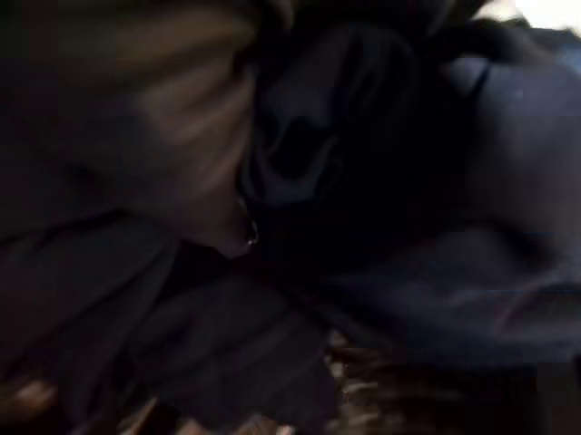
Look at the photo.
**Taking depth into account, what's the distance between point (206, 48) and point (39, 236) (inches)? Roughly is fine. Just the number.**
3

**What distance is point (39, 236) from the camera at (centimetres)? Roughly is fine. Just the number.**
8

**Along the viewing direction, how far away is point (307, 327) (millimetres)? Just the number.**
112

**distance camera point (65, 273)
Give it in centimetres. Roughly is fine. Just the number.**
9

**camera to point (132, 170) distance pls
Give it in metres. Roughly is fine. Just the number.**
0.07

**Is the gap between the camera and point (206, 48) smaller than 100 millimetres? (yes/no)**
Yes.

